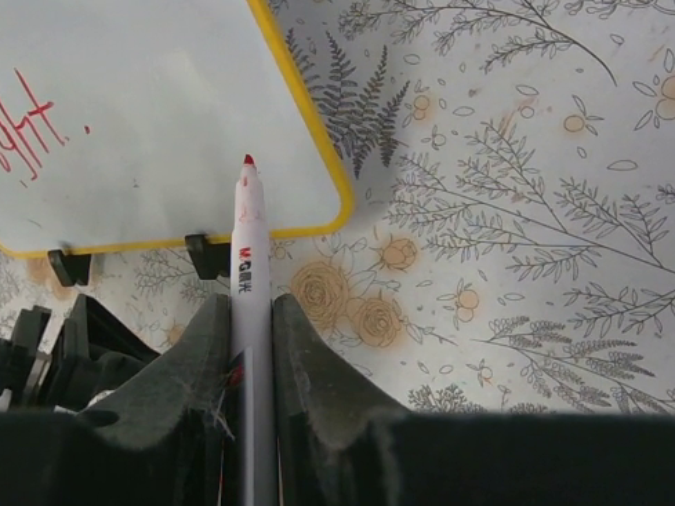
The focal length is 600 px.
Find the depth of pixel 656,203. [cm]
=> 27.7 cm
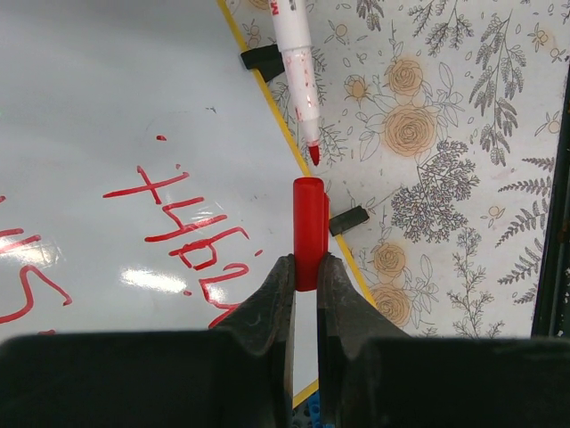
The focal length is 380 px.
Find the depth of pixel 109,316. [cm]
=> 23.0 cm
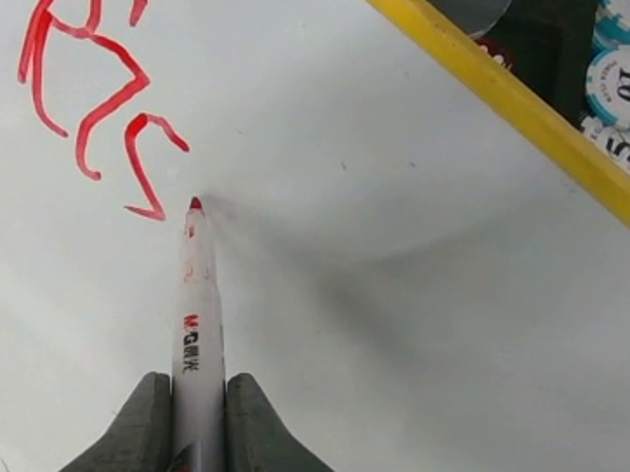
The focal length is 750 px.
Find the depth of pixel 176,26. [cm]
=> 17.3 cm
